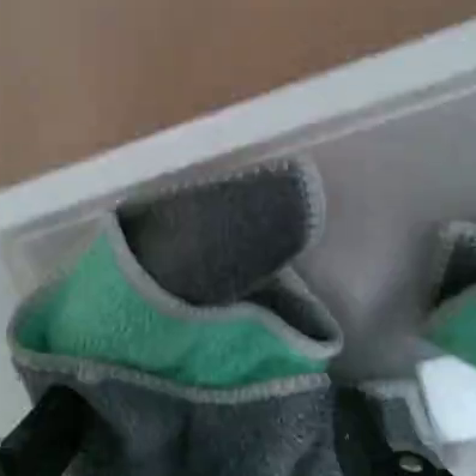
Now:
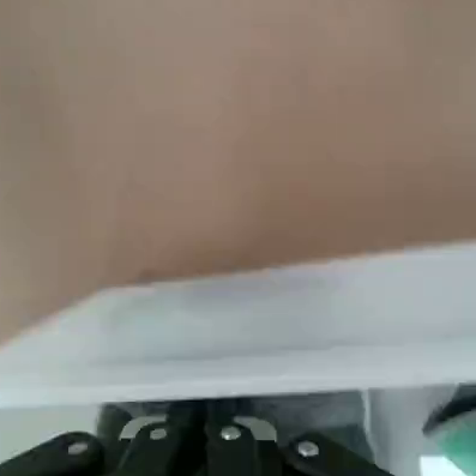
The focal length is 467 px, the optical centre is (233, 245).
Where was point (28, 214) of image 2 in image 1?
out of view
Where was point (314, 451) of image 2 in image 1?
on the gripper
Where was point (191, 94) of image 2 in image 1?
out of view
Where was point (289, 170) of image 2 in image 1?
[184, 8]
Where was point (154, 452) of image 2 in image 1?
on the gripper
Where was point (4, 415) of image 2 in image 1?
out of view
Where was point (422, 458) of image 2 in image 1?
[419, 364]
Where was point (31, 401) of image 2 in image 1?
out of view
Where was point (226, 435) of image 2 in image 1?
on the gripper
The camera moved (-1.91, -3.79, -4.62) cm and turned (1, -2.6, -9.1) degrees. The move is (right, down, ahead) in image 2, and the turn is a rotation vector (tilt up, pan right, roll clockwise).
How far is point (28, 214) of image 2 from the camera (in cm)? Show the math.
Same point in image 1: out of view, so can't triangulate
Depth by eye ≈ 21.3 cm
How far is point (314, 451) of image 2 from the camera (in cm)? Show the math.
Same point in image 1: it moves with the camera, so can't triangulate
Depth by eye ≈ 10.1 cm
